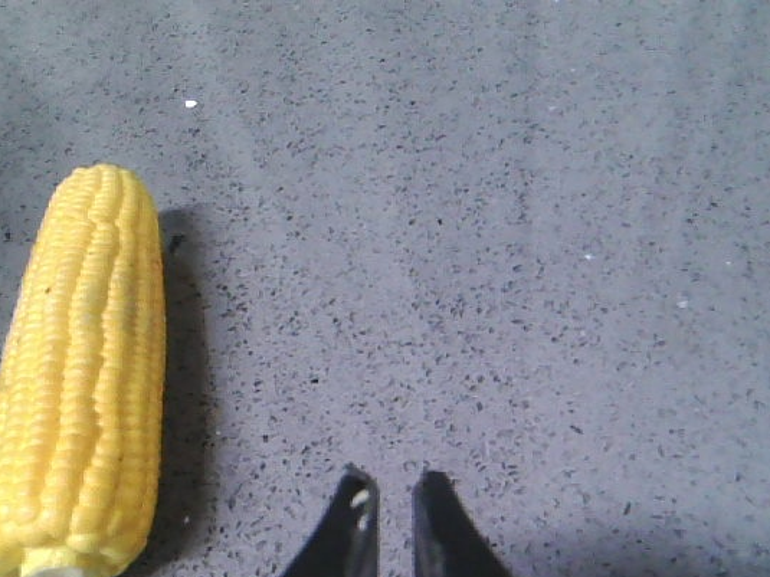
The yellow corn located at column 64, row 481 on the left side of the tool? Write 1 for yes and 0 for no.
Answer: 1
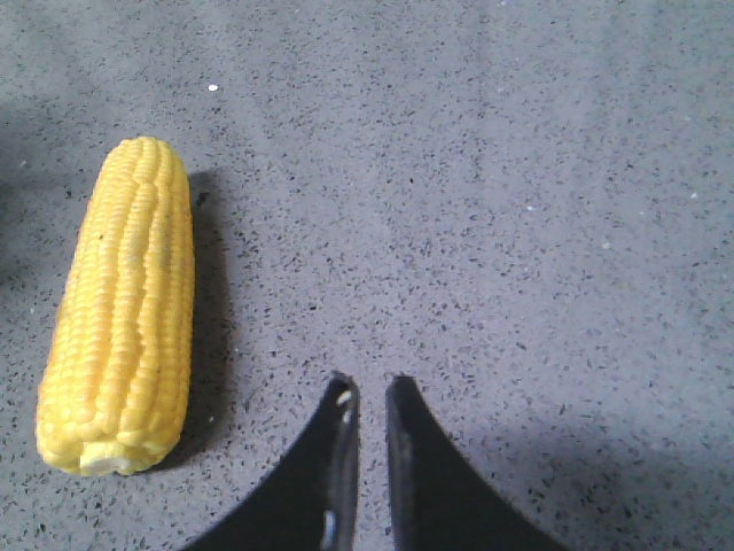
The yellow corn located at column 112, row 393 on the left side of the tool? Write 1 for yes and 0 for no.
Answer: 1
